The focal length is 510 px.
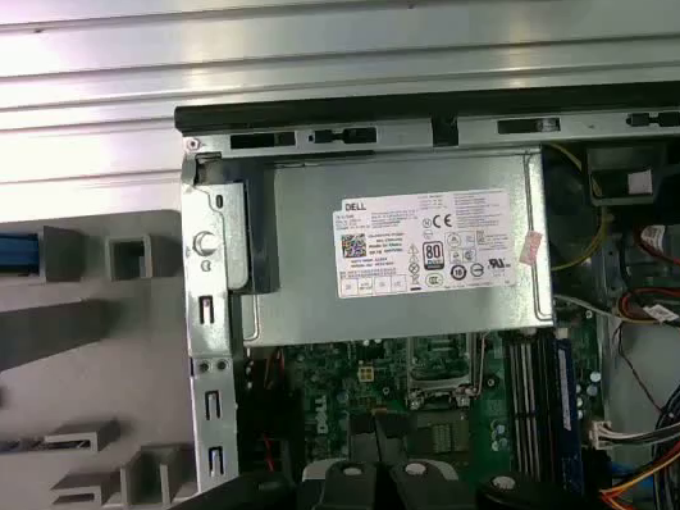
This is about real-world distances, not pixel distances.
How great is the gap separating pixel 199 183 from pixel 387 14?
0.25 m

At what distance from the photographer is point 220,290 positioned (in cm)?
20.6

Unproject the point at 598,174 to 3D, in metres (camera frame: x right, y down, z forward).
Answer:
(0.118, -0.036, 0.228)

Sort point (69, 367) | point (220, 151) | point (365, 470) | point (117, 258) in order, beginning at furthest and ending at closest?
1. point (69, 367)
2. point (117, 258)
3. point (220, 151)
4. point (365, 470)

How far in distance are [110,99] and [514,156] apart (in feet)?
1.00

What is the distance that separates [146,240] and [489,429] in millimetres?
269

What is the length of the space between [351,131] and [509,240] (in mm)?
83

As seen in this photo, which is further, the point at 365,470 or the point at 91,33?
the point at 91,33

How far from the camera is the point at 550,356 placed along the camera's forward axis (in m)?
0.35

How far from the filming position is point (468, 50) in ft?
1.26

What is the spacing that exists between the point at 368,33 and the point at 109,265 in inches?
9.88

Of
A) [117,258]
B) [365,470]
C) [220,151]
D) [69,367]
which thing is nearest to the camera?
[365,470]

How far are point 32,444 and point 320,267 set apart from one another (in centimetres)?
27.4

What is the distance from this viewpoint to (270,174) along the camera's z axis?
0.713 feet

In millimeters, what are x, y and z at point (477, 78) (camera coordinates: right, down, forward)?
(105, -135, 384)

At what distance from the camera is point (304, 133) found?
210 millimetres

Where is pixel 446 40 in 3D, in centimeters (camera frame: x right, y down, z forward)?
(8.2, -16.5, 38.4)

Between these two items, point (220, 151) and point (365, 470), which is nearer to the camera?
point (365, 470)

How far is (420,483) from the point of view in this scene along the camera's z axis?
107 mm

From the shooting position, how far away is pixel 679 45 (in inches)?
15.30

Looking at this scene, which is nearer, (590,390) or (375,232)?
(375,232)

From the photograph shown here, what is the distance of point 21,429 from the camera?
0.36m

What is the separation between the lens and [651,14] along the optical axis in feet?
1.27
